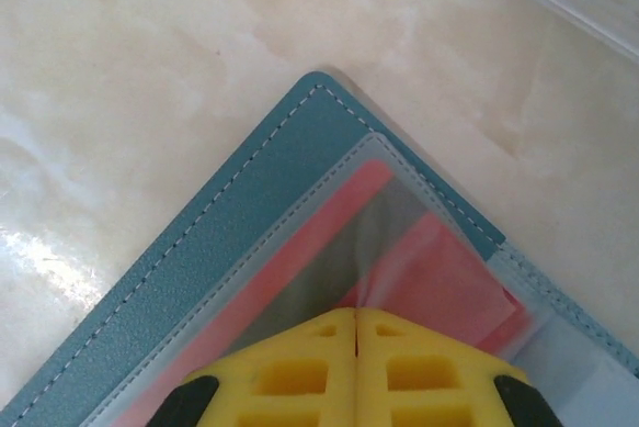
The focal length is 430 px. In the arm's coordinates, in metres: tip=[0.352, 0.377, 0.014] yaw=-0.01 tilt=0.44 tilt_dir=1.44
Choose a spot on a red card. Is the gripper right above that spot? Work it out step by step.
Red card: at (438, 279)
Spot straight below the gripper: (352, 322)
Error right in the picture: about 0.020 m
Error up in the picture: about 0.010 m
Picture right, in the arm's axes = (cos(yaw), sin(yaw)) = (cos(-0.01), sin(-0.01)) = (1.000, -0.010)
Picture up, in the arm's axes = (-sin(yaw), cos(yaw)) = (0.010, 1.000)
Move = error right * picture right + error up * picture up = 0.020 * (1.000, -0.010) + 0.010 * (0.010, 1.000) = (0.020, 0.010) m
New position = tip + move = (0.352, 0.377) + (0.020, 0.010) = (0.372, 0.387) m
Length of the move = sqrt(0.020^2 + 0.010^2) = 0.022 m
Lined up (within 0.02 m)? 0.022 >= 0.02, so no
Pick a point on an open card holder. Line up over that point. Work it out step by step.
Open card holder: at (209, 231)
Spot straight below the gripper: (352, 322)
Error right in the picture: about -0.031 m
Error up in the picture: about 0.022 m
Picture right, in the arm's axes = (cos(yaw), sin(yaw)) = (cos(-0.01), sin(-0.01)) = (1.000, -0.010)
Picture up, in the arm's axes = (-sin(yaw), cos(yaw)) = (0.010, 1.000)
Move = error right * picture right + error up * picture up = -0.031 * (1.000, -0.010) + 0.022 * (0.010, 1.000) = (-0.031, 0.022) m
New position = tip + move = (0.352, 0.377) + (-0.031, 0.022) = (0.321, 0.399) m
Length of the move = sqrt((-0.031)^2 + 0.022^2) = 0.038 m
Lined up to begin with (within 0.02 m)? 0.038 >= 0.02, so no
